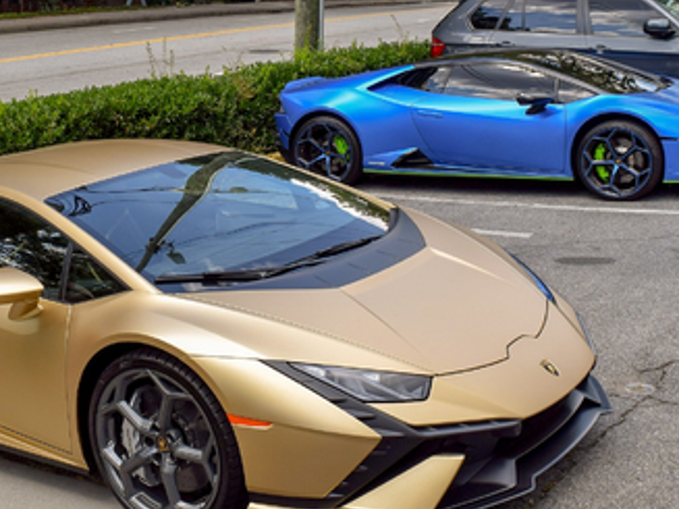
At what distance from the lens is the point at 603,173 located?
31.0ft

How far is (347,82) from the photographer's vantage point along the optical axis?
401 inches

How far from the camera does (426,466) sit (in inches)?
144

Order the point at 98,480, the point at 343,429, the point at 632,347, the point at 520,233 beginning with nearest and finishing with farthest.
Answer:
the point at 343,429 → the point at 98,480 → the point at 632,347 → the point at 520,233

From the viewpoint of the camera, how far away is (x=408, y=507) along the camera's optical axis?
364cm

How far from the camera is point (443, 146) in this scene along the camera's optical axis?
32.2 feet

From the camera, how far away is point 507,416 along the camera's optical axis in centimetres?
381

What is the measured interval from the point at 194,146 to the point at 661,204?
5.05m

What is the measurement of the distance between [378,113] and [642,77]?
7.30 ft

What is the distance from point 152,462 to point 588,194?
6509 millimetres

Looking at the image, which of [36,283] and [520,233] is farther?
[520,233]

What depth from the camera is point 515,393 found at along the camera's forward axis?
3.92 metres

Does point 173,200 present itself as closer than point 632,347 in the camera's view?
Yes

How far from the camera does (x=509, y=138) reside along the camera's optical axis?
378 inches

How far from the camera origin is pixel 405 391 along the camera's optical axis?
12.2ft

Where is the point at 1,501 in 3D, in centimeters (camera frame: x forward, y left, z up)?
(425, 128, -93)

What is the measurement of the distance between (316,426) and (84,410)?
0.98 metres

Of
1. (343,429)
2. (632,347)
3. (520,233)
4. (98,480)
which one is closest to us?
(343,429)

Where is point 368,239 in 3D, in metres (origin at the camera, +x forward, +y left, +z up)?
(4.78, -0.12, 0.06)

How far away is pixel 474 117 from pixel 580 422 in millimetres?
5668

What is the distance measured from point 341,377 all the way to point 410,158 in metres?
6.40

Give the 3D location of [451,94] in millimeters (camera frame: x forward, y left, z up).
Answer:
(9793, -957, 1371)

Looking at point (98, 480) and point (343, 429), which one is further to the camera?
point (98, 480)
